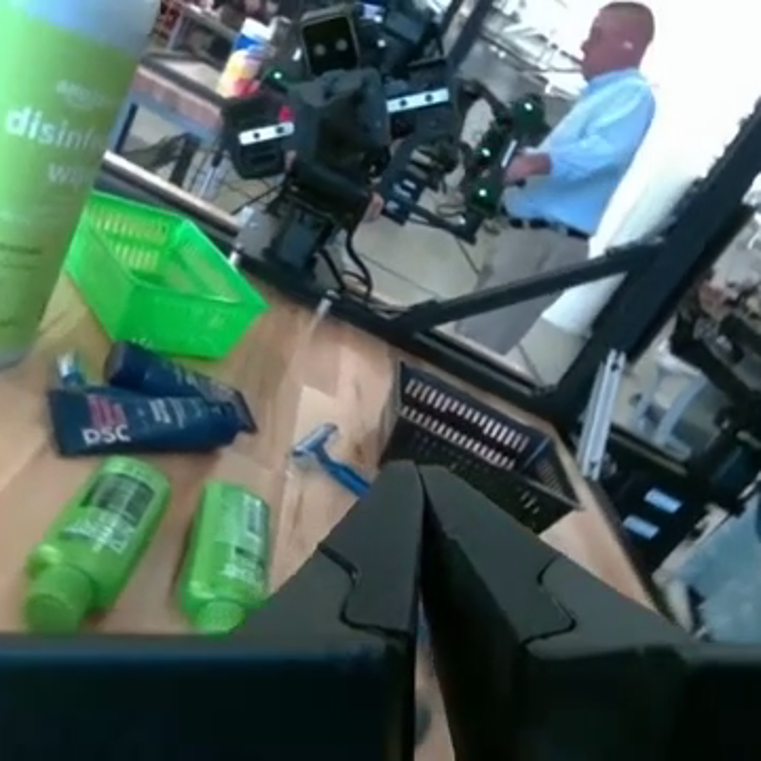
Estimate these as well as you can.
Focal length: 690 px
**After a vertical flip of this frame, where would the green basket seen at (174, 303) appear: right or left?**
left

**In a 1x2 grid whose cells are indexed by decreasing x, which cell contains the green bottle seen at (85, 557), column 1 or column 0?**
column 1

